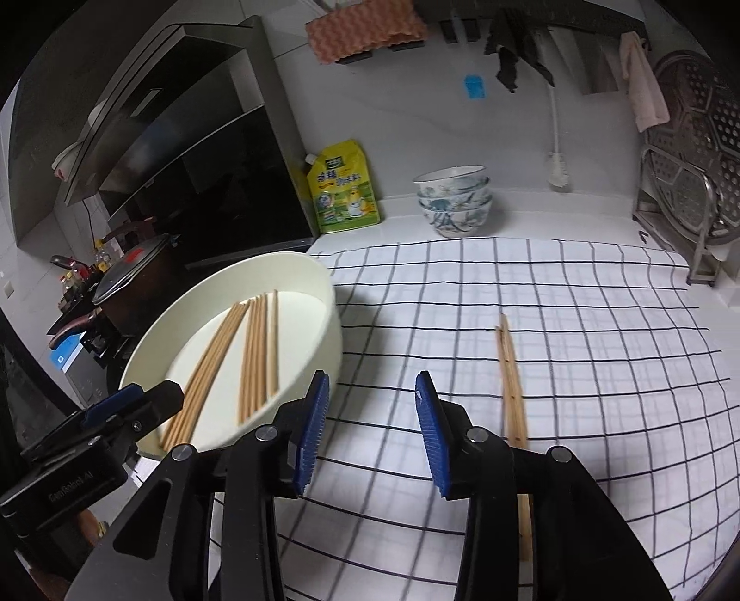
### How far off is the spot at <172, 127> from the spot at <449, 132>? Measure in centimeters.
59.6 cm.

### Depth check: which is nearer the camera, the spot at <329, 552> or the spot at <172, 127>?
The spot at <329, 552>.

### Verify: the spot at <299, 134> has smaller depth from the camera than the spot at <340, 85>. (Y/N)
N.

### How far back from the lens is the spot at <488, 260>? Measure in centimeters.
35.1 cm.

### Give me the depth of the spot at <449, 132>. Measure in centimeters.
41.3 cm.

### How far into the scene is the spot at <226, 247>, counting from the camera? Measure in centimeters.
63.1 cm.

